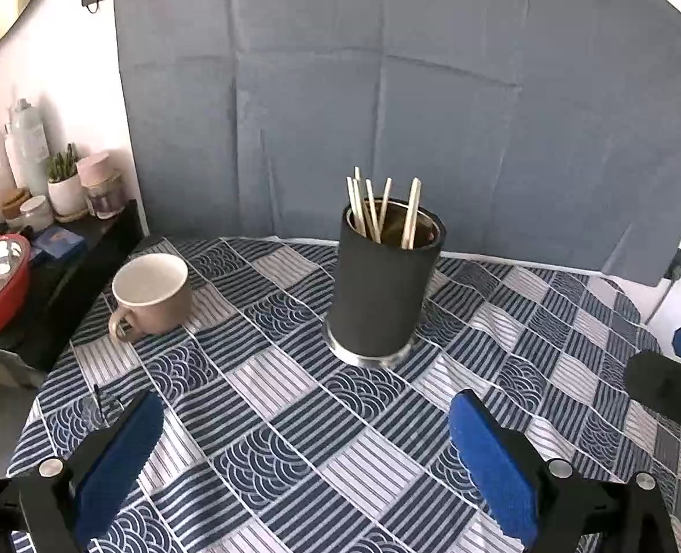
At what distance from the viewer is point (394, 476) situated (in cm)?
30.4

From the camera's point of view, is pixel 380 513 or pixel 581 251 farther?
pixel 581 251

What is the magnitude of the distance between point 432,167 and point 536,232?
0.24 metres

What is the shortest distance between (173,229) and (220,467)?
1.407ft

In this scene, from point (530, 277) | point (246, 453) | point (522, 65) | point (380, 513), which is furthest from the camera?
point (530, 277)

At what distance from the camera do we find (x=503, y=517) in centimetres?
6.9

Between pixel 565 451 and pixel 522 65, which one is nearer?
pixel 565 451

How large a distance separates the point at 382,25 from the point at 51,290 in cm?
55.1

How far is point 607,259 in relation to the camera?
608mm

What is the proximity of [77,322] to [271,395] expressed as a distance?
293 mm

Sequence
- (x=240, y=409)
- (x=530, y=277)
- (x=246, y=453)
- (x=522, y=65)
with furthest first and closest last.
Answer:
(x=530, y=277), (x=522, y=65), (x=240, y=409), (x=246, y=453)

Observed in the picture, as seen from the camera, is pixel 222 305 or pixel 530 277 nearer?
pixel 222 305

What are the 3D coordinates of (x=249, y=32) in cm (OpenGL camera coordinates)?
(-11.1, 32.7, -38.2)

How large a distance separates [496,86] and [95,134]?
0.63 meters

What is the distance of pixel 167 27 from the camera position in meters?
0.36

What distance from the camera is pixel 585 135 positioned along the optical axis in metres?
0.45

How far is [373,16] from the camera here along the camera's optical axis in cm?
37.2

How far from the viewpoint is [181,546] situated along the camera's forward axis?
0.718 ft

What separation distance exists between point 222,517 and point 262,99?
0.50 meters

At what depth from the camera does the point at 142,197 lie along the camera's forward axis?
0.53 m

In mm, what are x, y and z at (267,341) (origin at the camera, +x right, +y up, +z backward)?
(-88, -79, -421)

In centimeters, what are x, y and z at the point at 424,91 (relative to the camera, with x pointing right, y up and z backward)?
(12.0, 25.4, -43.6)

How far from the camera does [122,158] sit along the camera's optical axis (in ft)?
1.60
